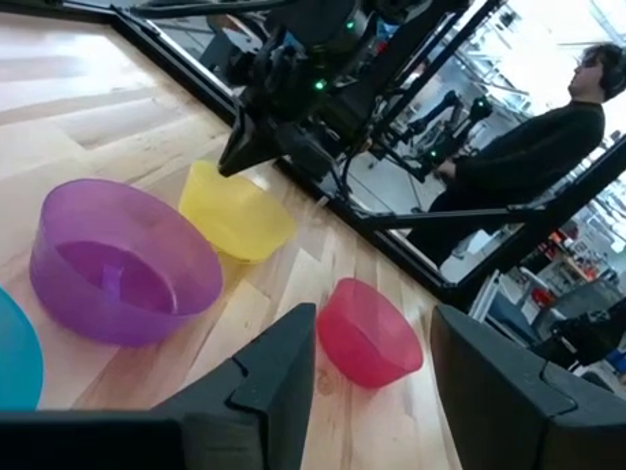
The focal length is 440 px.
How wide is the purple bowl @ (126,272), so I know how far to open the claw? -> Best guess: 113 millimetres.
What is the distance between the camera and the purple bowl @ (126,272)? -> 320 millimetres from the camera.
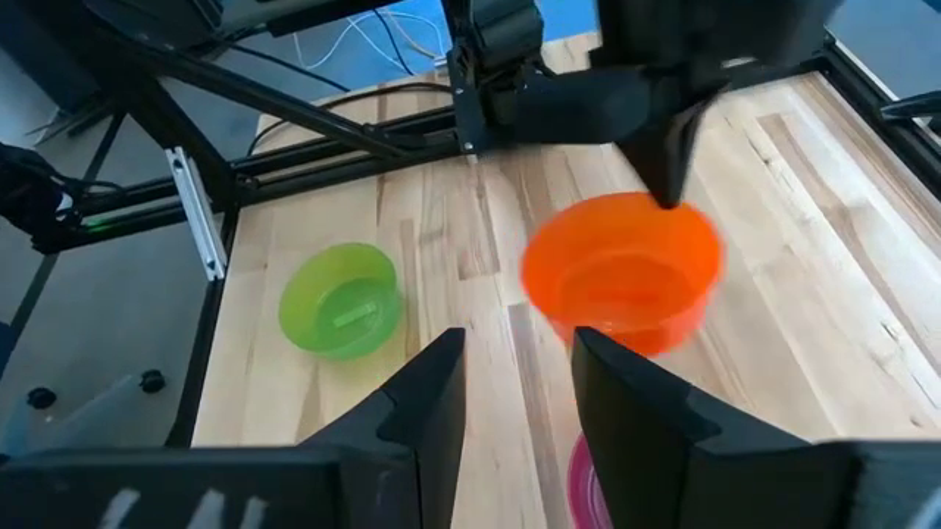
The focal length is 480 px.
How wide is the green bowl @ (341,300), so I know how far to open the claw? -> Best guess: 115 millimetres.
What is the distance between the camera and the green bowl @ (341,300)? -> 496 millimetres from the camera.
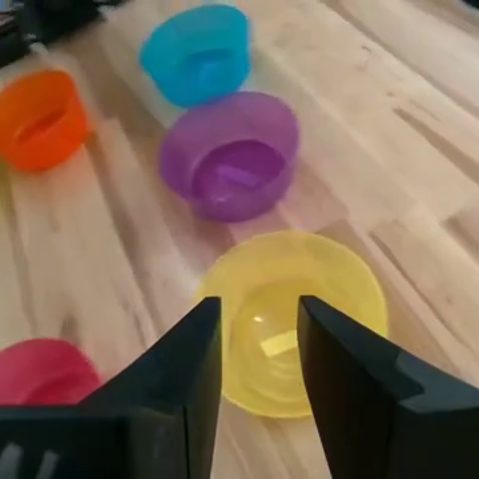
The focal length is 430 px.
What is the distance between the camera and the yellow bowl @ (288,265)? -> 318 millimetres from the camera.
